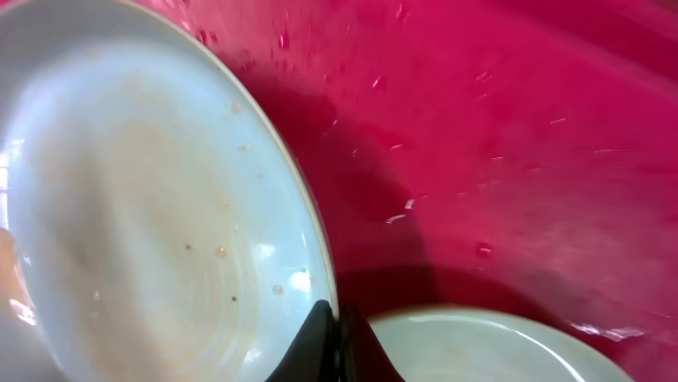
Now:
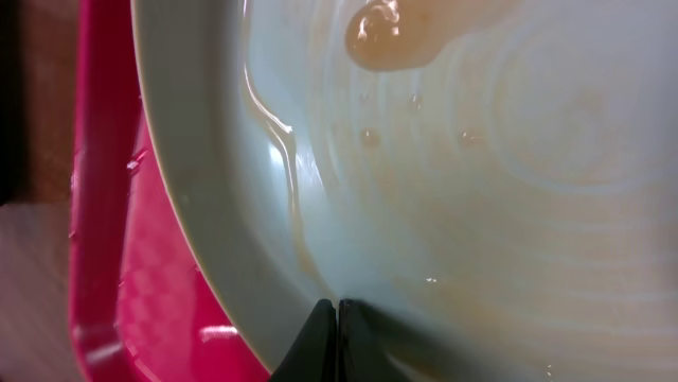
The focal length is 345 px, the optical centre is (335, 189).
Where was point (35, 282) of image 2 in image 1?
out of view
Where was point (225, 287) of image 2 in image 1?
out of view
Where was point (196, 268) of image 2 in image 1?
out of view
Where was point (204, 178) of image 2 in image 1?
out of view
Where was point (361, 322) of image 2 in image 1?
on the gripper
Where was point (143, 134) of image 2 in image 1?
out of view
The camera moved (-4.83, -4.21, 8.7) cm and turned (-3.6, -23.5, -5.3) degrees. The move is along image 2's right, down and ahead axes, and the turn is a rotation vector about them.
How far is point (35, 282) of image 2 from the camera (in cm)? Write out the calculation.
In image 1: out of view, so can't triangulate
Depth by eye ≈ 21.2 cm
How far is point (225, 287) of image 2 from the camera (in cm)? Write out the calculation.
In image 1: out of view, so can't triangulate
Depth by eye ≈ 10.6 cm
